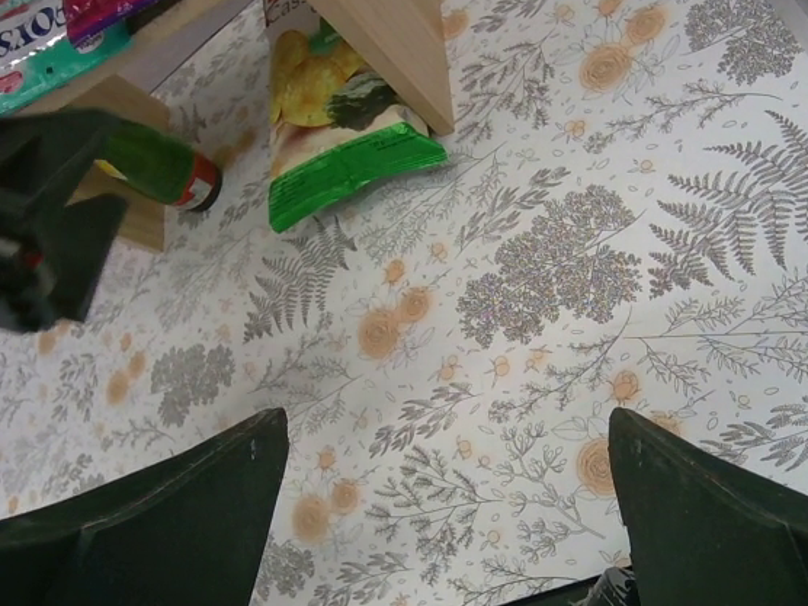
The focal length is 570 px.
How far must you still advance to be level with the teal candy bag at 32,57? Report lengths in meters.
0.315 m from the fingertips.
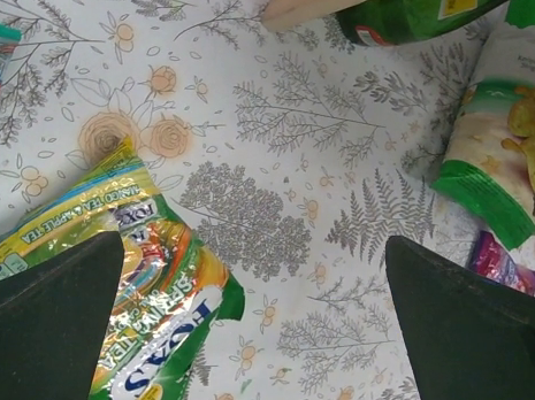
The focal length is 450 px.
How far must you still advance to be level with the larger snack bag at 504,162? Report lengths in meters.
0.215 m from the fingertips.
